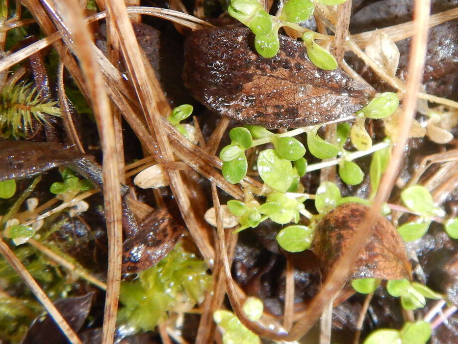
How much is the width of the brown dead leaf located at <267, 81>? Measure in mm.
~7 mm
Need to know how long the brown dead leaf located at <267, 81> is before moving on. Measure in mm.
~14 mm
